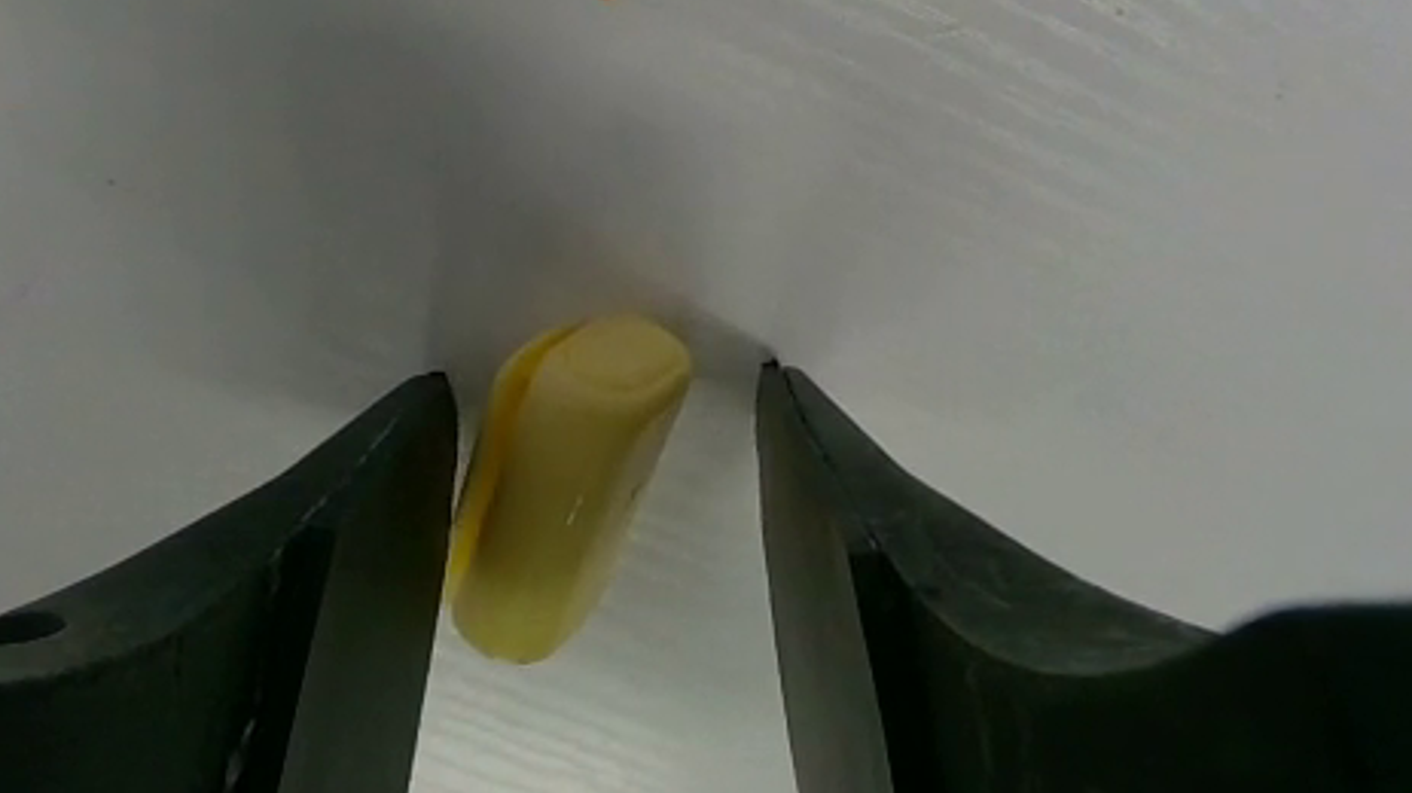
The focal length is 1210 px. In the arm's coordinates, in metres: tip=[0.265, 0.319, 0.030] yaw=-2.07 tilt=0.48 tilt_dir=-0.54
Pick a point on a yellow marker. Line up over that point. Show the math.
Yellow marker: at (584, 407)
Going straight down, the gripper lands at: (604, 396)
Offset right in the picture ≈ -0.002 m
Offset up in the picture ≈ 0.008 m
Picture right, in the arm's axes = (cos(yaw), sin(yaw)) = (cos(-2.07), sin(-2.07)) = (-0.479, -0.878)
Picture up, in the arm's axes = (-sin(yaw), cos(yaw)) = (0.878, -0.479)
Move = offset right × picture right + offset up × picture up = -0.002 × (-0.479, -0.878) + 0.008 × (0.878, -0.479) = (0.008, -0.002) m
Target = tip + move = (0.265, 0.319) + (0.008, -0.002) = (0.273, 0.317) m
Length of the move = √(0.008² + (-0.002)²) = 0.008 m
Lined up already (within 0.02 m)? 0.008 < 0.02, so yes
